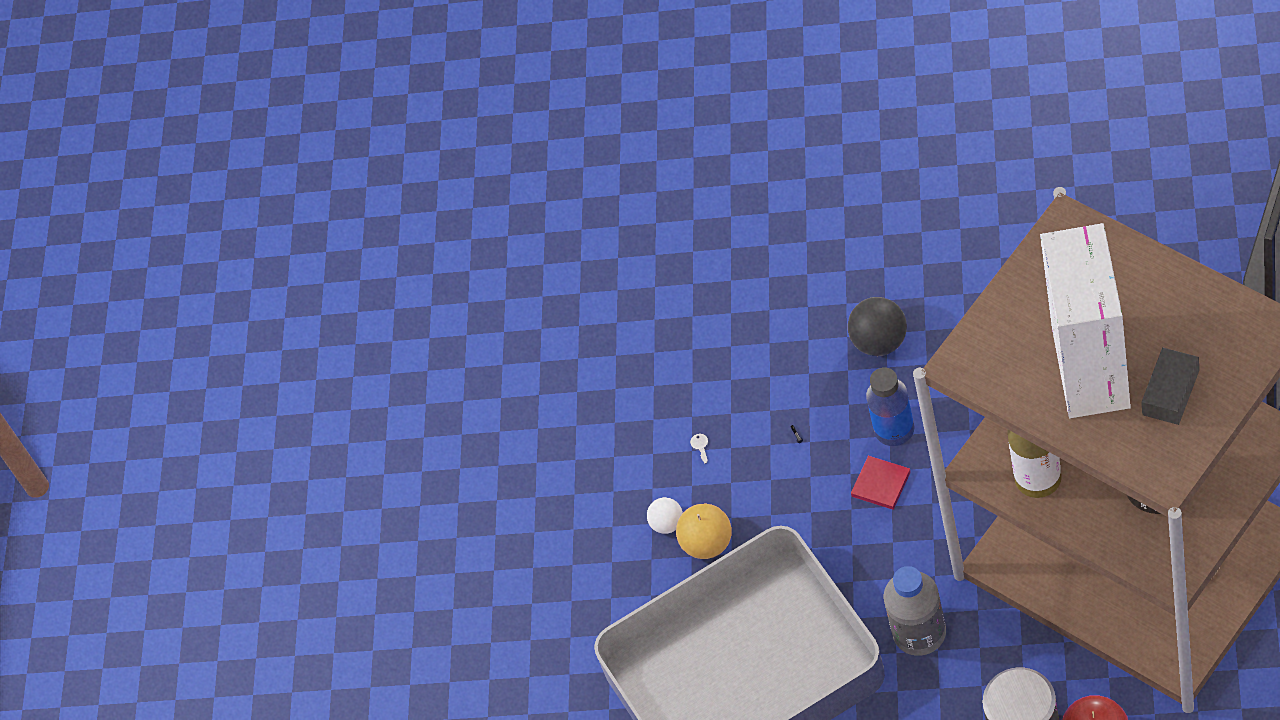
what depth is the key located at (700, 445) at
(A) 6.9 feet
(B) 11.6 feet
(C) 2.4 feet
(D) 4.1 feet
(B) 11.6 feet
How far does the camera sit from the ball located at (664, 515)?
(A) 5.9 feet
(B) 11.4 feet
(B) 11.4 feet
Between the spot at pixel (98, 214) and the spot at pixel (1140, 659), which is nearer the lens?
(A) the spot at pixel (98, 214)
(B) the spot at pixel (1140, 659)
(B) the spot at pixel (1140, 659)
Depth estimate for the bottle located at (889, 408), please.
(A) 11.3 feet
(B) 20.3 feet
(A) 11.3 feet
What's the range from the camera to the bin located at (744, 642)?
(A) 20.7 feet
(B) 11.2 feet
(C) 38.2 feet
(B) 11.2 feet
